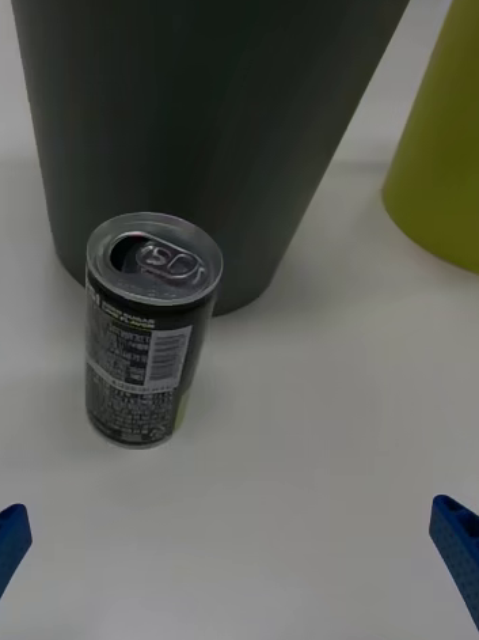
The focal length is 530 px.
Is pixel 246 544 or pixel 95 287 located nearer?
pixel 95 287

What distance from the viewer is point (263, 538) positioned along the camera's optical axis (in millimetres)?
245

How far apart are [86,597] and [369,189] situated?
16.01 inches

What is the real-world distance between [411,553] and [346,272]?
20.9 cm

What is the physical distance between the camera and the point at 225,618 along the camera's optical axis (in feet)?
0.709

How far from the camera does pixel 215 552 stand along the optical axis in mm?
235

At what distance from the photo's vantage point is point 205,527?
0.795 feet

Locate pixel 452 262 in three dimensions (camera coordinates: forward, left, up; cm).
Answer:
(43.7, -17.2, 4.5)

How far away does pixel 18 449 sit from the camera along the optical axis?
250 millimetres

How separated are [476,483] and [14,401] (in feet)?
0.836

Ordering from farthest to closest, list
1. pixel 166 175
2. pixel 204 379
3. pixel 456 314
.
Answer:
pixel 456 314, pixel 204 379, pixel 166 175

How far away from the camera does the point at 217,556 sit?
23.4 centimetres

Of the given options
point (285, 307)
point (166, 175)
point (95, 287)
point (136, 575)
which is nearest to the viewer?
point (95, 287)

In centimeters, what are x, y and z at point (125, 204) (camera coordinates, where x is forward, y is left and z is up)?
(26.9, 5.6, 5.7)

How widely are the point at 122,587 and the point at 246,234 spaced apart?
0.601ft

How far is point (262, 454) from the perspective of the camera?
0.906ft

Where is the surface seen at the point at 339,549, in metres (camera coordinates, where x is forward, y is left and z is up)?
(0.249, -0.049, -0.111)

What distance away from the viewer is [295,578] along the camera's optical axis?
0.234 meters

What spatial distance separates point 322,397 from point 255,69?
6.95 inches

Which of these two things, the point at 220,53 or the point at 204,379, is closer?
the point at 220,53

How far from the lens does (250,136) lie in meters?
0.242

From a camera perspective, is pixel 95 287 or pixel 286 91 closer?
pixel 95 287

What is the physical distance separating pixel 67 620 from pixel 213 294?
0.144 m
